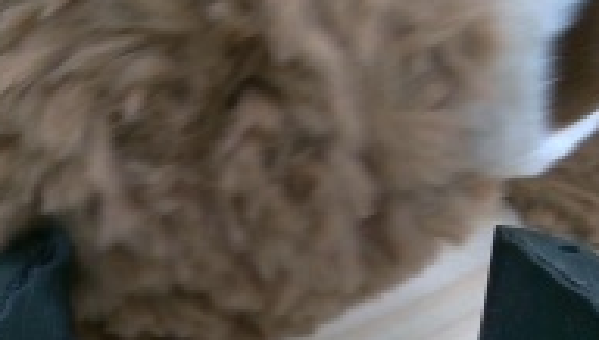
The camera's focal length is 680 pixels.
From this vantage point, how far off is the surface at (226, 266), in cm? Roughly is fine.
9 centimetres
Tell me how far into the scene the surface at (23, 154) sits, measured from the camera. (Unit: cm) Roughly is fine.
8 centimetres
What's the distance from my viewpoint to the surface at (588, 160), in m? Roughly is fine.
0.16 metres
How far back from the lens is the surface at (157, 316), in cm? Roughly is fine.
9 centimetres
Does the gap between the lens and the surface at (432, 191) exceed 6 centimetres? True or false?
true
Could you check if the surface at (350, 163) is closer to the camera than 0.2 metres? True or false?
true
